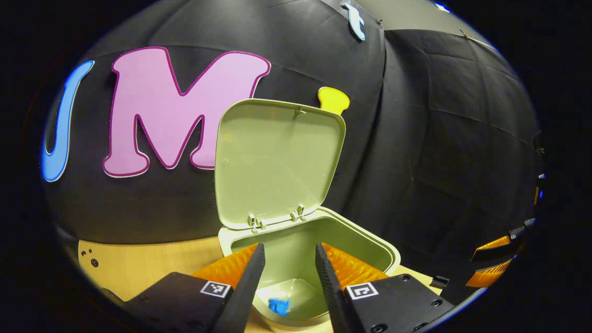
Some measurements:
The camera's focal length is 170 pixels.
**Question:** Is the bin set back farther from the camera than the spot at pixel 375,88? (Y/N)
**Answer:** N.

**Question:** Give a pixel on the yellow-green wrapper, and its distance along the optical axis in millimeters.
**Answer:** Not visible.

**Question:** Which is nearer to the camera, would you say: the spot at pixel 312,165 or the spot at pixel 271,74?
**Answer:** The spot at pixel 312,165.

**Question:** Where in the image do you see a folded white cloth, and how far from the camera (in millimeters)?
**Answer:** Folded white cloth not found.

